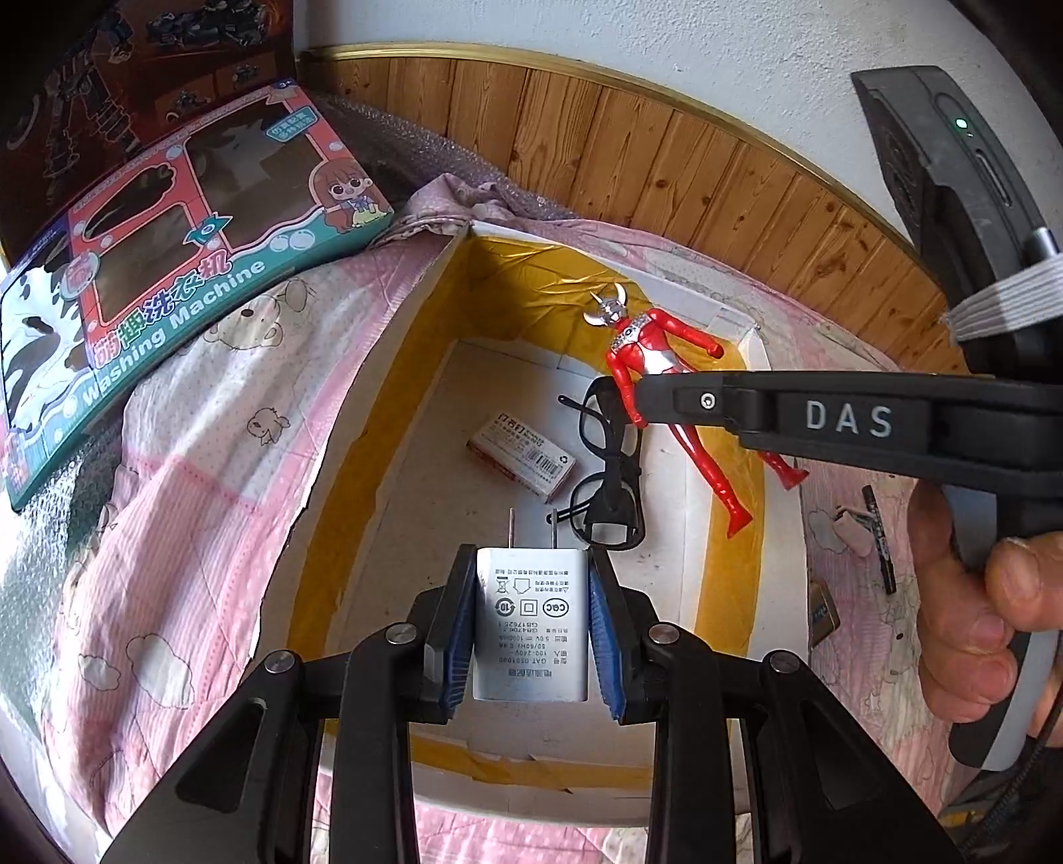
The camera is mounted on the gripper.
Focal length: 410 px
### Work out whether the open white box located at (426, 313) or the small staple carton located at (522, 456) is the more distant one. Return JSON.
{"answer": "small staple carton"}

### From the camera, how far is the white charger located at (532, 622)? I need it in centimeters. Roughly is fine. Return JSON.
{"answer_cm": 10}

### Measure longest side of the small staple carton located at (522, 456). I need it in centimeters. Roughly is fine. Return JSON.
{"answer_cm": 7}

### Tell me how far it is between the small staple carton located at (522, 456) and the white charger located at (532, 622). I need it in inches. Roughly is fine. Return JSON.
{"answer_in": 7}

